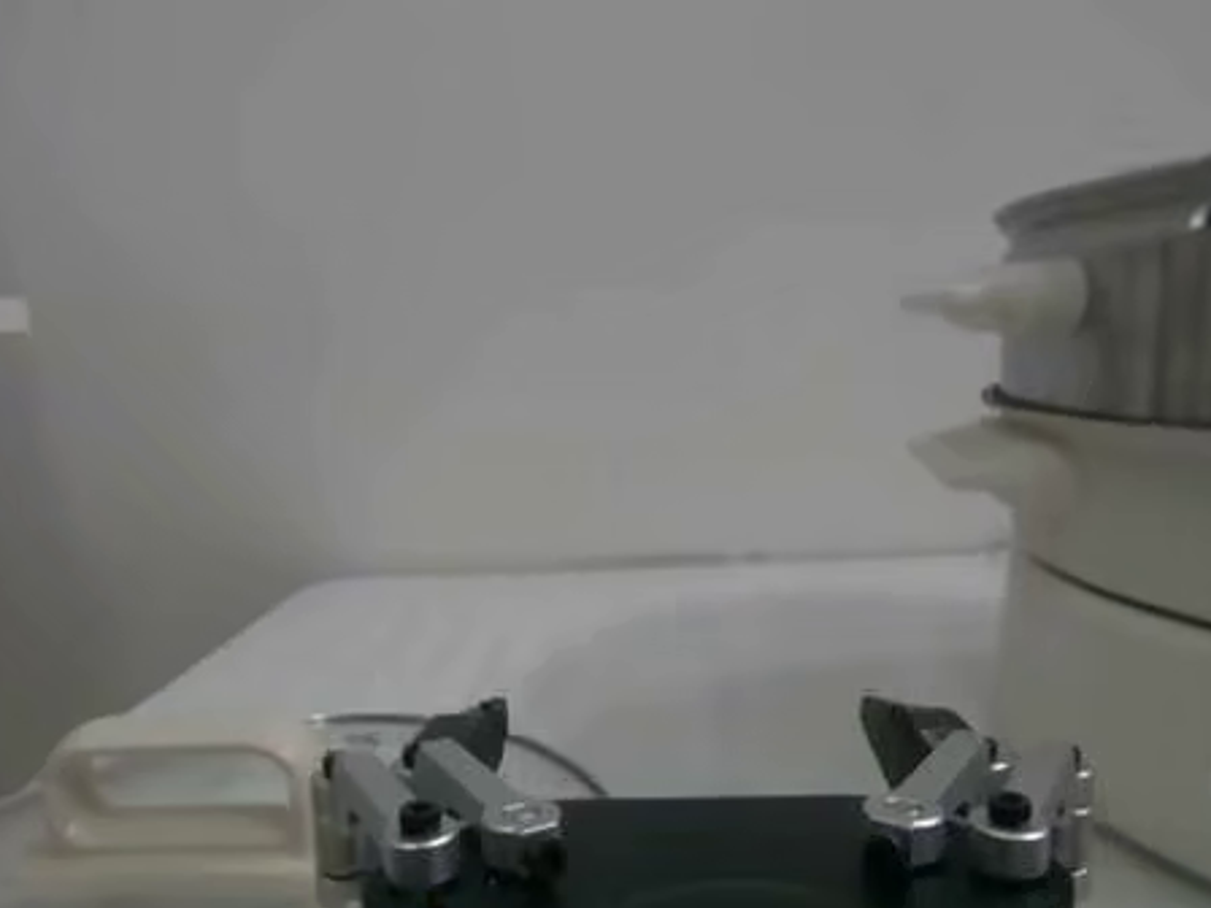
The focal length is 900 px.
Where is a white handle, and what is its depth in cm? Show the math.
Pixel: (209, 836)
Edge pixels: (178, 720), (178, 874)
Apparent span = 874 - 720 = 154 px
Physical span: about 4.7 cm
Distance from the camera = focal length * physical span / apparent span = 900 * 4.7 / 154 = 27.5 cm
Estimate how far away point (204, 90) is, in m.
0.625
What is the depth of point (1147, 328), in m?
0.253
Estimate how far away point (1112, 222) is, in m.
0.259
